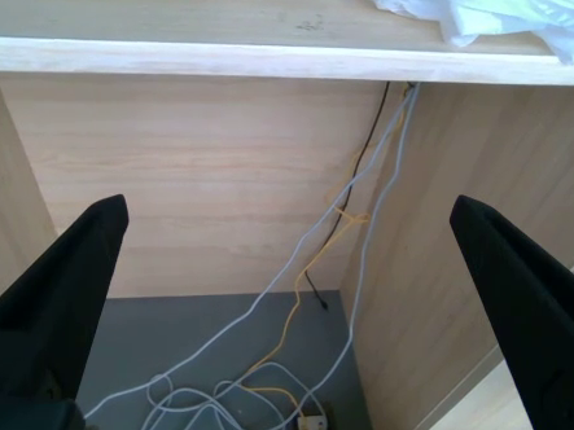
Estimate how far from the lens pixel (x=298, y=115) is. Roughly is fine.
32 in

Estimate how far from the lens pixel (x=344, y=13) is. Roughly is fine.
11 in

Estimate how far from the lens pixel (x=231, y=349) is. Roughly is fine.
42 in

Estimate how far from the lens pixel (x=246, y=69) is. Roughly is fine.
10 in

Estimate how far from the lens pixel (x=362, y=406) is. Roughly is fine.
41 in

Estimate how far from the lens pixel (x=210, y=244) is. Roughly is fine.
40 in

